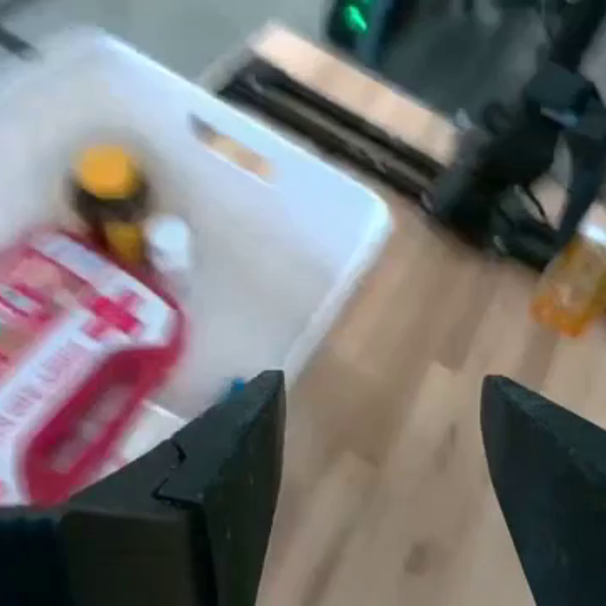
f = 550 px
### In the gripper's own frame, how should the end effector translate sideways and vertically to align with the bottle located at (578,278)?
Go 0.14 meters right and 0.04 meters down.

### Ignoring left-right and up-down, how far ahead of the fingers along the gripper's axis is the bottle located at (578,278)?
I'd say 0.23 meters.

